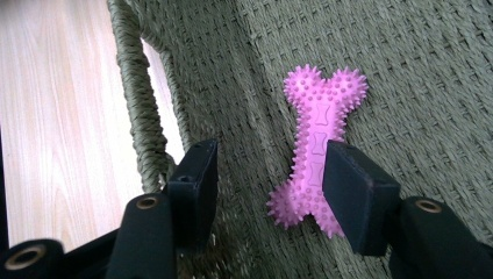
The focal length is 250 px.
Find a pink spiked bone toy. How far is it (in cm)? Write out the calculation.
Location: (323, 99)
Opposite edges: (305, 213), (326, 79)
Apparent size = √((326 - 305)² + (213 - 79)²) = 136 px
True size ≈ 9.4 cm
Distance = focal length × true size / apparent size = 250 × 9.4 / 136 = 17.3 cm
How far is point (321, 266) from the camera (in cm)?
18.2
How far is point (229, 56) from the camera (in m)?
0.23
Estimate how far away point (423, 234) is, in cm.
5.6
